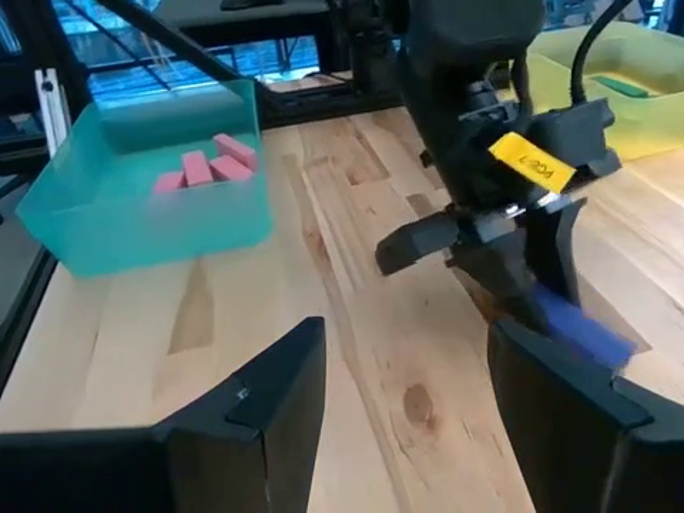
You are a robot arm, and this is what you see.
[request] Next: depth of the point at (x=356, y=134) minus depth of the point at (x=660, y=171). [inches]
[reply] 5.5 in.
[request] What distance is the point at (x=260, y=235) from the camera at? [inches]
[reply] 15.9 in.
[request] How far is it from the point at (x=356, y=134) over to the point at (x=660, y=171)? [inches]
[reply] 13.1 in.
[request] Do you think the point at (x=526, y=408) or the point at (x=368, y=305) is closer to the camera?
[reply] The point at (x=526, y=408).
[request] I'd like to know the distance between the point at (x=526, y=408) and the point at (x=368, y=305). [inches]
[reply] 9.8 in.
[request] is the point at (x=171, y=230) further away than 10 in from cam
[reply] Yes.
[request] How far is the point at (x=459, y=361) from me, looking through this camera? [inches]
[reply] 11.2 in.
